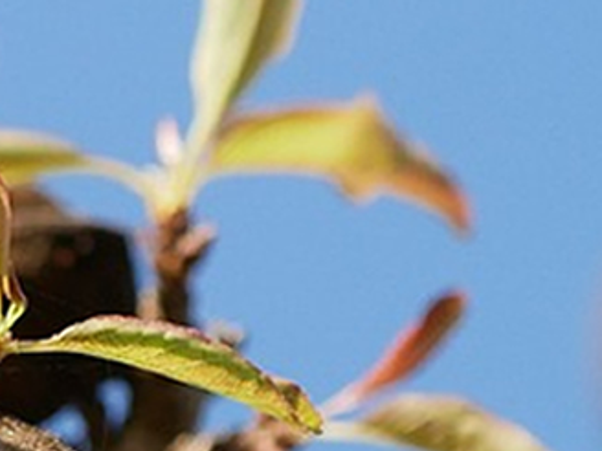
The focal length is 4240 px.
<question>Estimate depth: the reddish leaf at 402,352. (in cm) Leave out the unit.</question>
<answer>42</answer>
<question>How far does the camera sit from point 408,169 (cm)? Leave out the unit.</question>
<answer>45</answer>
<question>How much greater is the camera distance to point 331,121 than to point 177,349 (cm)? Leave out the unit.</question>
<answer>10</answer>
